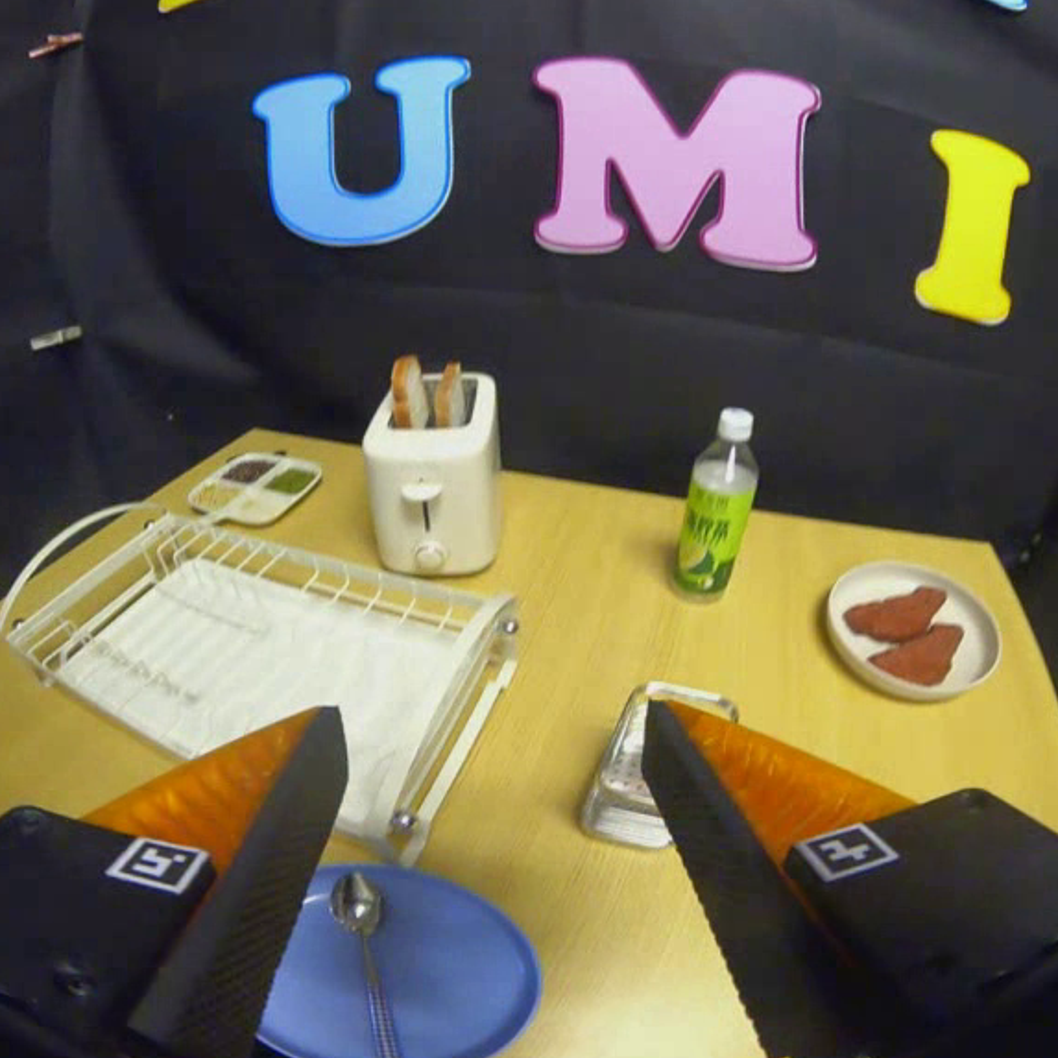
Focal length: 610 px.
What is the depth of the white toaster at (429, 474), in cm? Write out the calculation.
Physical span: about 12.3 cm
Opposite edges: (365, 477), (498, 472)
Span in pixels = sqrt((498 - 365)^2 + (477 - 472)^2) = 133 px
Distance = focal length * physical span / span in pixels = 610 * 12.3 / 133 = 56.4 cm
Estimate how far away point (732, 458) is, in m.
0.485
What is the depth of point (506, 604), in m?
0.450
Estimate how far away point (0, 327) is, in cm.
75.6
